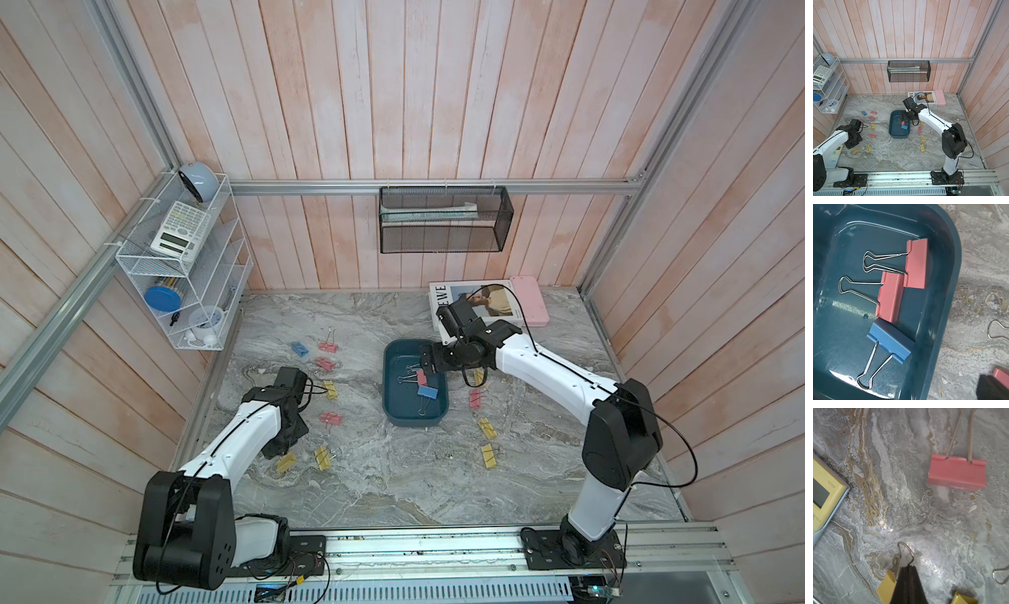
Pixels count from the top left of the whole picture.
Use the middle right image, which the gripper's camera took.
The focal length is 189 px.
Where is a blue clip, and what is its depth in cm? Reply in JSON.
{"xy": [889, 342], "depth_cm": 20.9}
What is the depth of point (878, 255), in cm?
22.9
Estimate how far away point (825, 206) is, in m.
0.19
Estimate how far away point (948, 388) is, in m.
0.21
